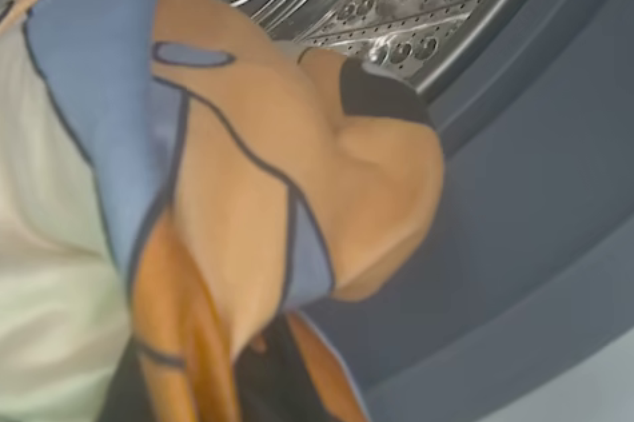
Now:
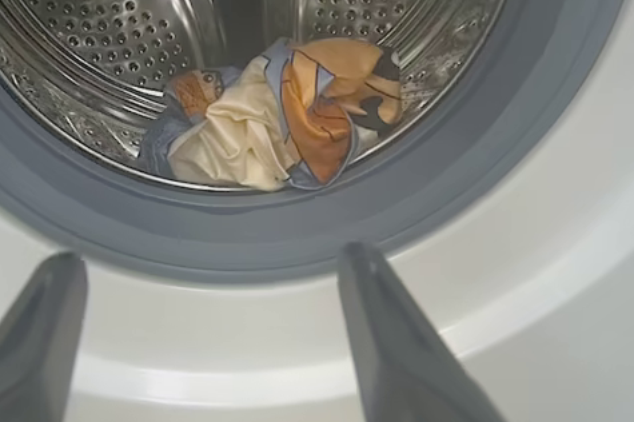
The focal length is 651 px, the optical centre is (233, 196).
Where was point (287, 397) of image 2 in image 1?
out of view
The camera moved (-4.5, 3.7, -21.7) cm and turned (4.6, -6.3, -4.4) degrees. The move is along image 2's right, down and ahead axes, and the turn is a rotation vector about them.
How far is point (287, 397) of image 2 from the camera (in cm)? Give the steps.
Match in image 1: out of view, so can't triangulate
Depth ≈ 37.9 cm
